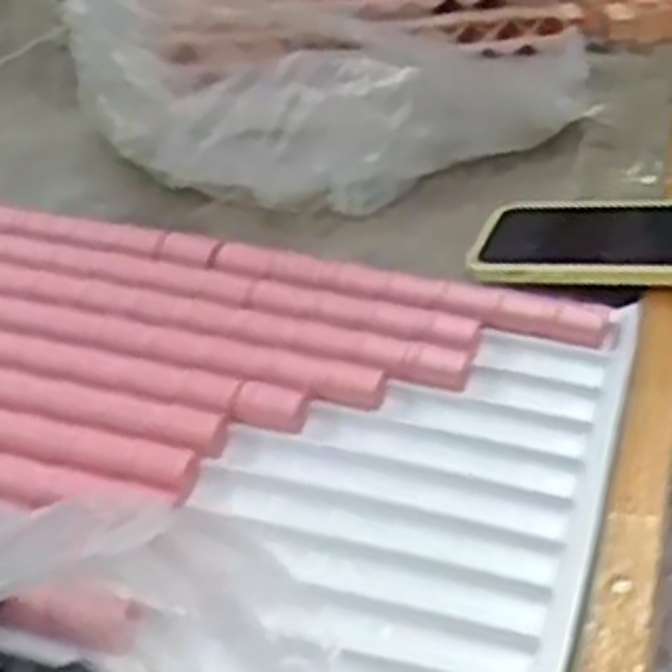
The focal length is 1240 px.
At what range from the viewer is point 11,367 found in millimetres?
691

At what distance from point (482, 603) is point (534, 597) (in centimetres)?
2.4

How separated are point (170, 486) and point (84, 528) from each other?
175 millimetres

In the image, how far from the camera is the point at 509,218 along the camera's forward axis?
0.83 meters

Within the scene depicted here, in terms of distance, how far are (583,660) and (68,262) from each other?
1.319 ft

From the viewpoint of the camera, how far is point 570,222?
2.674 feet

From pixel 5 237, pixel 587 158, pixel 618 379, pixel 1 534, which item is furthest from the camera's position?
pixel 587 158

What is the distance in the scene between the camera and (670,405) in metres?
0.66

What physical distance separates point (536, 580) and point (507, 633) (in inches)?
1.29

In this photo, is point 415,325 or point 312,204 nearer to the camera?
point 415,325

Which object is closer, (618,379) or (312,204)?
(618,379)

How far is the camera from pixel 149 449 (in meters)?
0.63

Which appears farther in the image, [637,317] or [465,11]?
[465,11]

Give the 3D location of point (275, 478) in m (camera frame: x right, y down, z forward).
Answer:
(-0.030, 0.071, 0.628)

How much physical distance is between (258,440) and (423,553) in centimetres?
11.3

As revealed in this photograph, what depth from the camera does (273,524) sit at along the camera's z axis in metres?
0.60

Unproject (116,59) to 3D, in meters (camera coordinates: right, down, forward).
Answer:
(-0.150, -0.189, 0.844)

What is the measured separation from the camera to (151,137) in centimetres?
84.9

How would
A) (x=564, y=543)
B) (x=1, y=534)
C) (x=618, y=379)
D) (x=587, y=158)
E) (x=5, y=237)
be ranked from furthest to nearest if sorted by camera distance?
(x=587, y=158) > (x=5, y=237) > (x=618, y=379) > (x=564, y=543) > (x=1, y=534)

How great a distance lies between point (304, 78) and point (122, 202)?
0.18 m

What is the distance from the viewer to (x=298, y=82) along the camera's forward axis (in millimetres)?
807

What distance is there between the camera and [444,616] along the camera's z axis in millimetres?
555

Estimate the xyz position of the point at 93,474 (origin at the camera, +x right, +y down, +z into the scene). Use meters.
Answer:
(-0.120, 0.068, 0.618)
